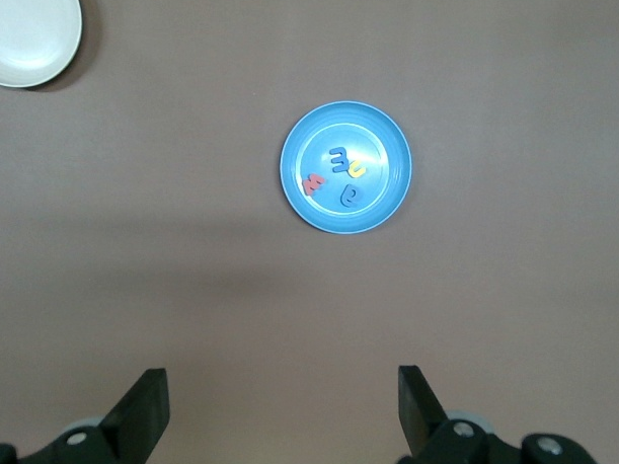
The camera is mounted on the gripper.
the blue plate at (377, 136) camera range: 0.597 metres.
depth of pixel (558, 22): 0.579 metres.
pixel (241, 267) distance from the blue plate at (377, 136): 0.296 metres.
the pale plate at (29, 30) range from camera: 0.575 metres.
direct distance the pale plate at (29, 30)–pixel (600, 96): 0.866 metres.
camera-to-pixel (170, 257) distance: 0.627 metres.
